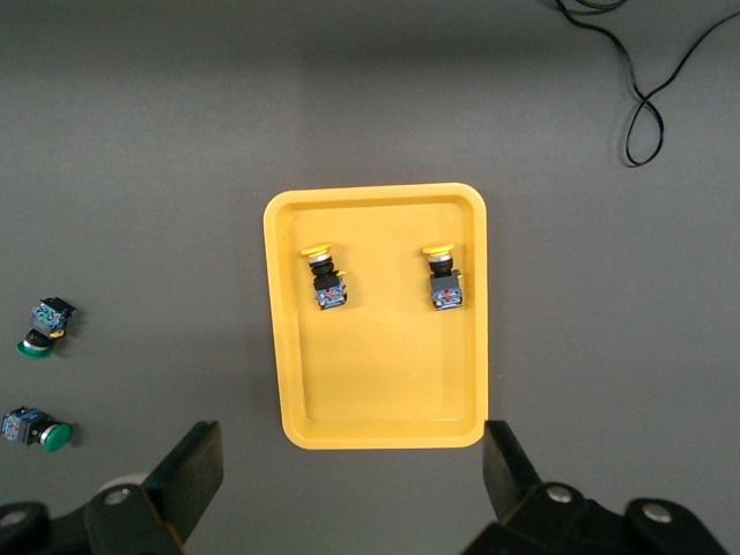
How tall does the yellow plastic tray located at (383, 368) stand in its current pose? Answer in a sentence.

The yellow plastic tray located at (383, 368) stands 1.1 inches high.

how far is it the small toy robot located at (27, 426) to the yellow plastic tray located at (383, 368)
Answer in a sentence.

The actual distance between the small toy robot located at (27, 426) and the yellow plastic tray located at (383, 368) is close to 19.7 inches.

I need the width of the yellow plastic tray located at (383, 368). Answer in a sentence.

The width across the yellow plastic tray located at (383, 368) works out to 10.4 inches.

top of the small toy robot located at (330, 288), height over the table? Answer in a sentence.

Measured up from the table, the highest point of the small toy robot located at (330, 288) is at 1.6 inches.

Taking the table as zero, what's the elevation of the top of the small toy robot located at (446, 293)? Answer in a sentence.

Measured up from the table, the highest point of the small toy robot located at (446, 293) is at 1.5 inches.

